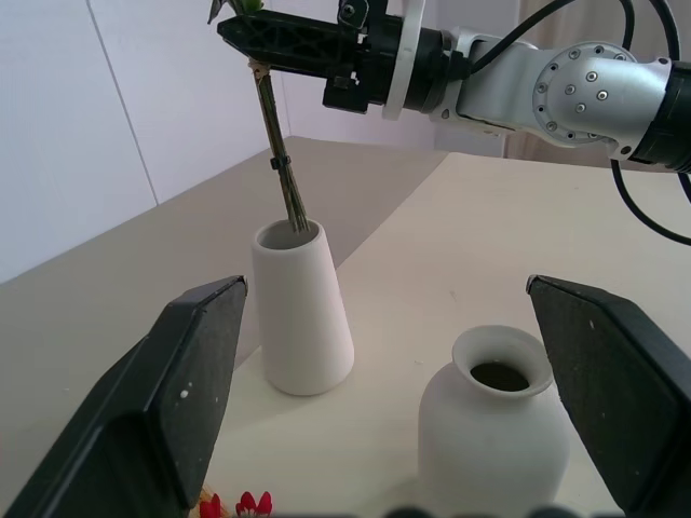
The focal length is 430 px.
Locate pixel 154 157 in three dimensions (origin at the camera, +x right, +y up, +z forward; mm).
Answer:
(-330, 184, 731)

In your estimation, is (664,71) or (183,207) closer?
(664,71)

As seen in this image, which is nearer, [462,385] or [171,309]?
[171,309]

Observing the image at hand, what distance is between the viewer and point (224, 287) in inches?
3.53

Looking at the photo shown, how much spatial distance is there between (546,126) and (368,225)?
0.399 metres

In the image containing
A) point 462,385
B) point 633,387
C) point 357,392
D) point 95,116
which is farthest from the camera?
point 95,116

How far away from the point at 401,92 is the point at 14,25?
56.0cm

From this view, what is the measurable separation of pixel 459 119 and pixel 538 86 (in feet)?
0.158

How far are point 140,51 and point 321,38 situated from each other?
567mm

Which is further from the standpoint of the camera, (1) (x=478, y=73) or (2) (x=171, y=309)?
(1) (x=478, y=73)

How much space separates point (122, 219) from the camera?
703mm

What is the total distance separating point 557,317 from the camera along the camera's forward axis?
0.291 ft

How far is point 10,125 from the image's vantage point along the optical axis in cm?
53.9

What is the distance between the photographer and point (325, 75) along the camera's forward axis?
25.9 centimetres

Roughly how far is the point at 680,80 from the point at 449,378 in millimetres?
198

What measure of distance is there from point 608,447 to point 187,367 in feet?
0.240

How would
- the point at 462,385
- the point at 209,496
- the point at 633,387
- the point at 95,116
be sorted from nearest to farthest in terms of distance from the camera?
the point at 633,387 → the point at 462,385 → the point at 209,496 → the point at 95,116

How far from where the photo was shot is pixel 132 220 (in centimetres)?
72.1

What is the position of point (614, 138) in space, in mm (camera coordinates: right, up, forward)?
(152, 71, 237)

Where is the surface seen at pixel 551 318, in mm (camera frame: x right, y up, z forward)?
(45, -12, 92)

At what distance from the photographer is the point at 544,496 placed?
0.217 metres

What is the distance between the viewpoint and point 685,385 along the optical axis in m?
0.059

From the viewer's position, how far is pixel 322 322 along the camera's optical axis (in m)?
0.339
